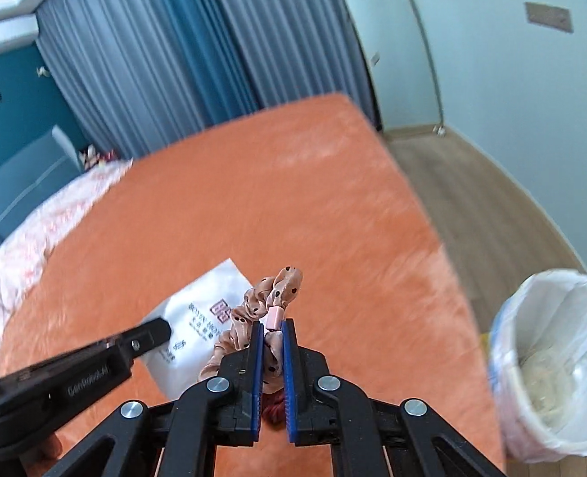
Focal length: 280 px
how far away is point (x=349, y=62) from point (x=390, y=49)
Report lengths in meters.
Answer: 0.33 meters
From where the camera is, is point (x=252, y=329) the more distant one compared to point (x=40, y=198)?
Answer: No
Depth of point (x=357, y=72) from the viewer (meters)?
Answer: 1.67 meters
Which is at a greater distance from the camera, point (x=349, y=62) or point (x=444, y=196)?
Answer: Point (x=349, y=62)
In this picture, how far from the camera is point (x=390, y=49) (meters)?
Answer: 1.55 meters
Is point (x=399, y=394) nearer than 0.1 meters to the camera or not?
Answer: No
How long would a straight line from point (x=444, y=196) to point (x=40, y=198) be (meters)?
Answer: 2.37 meters
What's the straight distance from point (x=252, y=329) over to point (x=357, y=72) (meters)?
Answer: 2.01 meters
